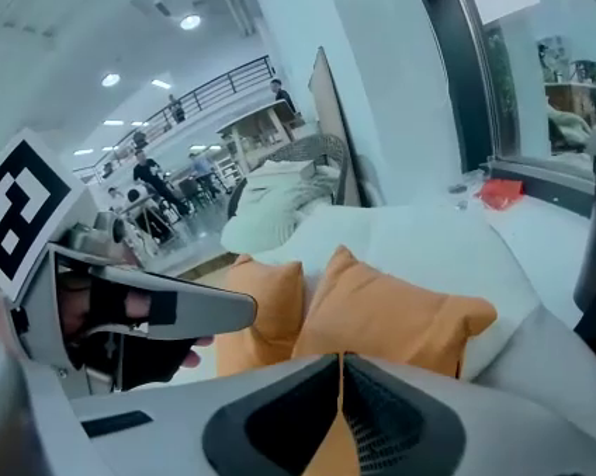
lens-to-surface at (373, 246) distance (centimeters) ... 30
the surface at (217, 66) observed depth (centimeters) ... 504
depth of the surface at (221, 132) (centimeters) ... 161
depth separation the surface at (193, 360) to the surface at (446, 79) (centimeters) ... 27
depth to the surface at (212, 351) (centimeters) ... 50
camera depth of the surface at (509, 347) (centimeters) ... 12
the surface at (212, 351) ↔ the surface at (193, 360) distance (centimeters) ... 44
estimated 3D distance, the surface at (217, 66) to the surface at (221, 132) (centimeters) ... 549
